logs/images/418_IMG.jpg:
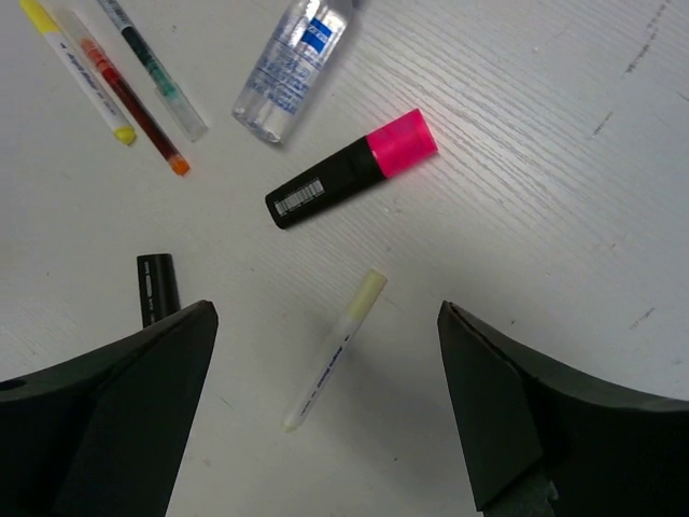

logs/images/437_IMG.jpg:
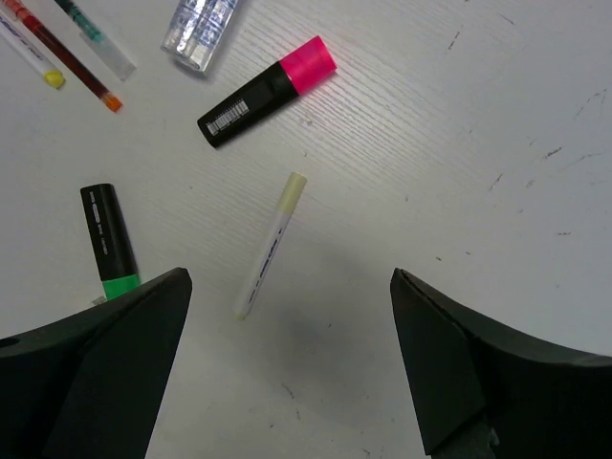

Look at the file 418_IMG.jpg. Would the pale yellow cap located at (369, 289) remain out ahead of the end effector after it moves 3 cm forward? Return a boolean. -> true
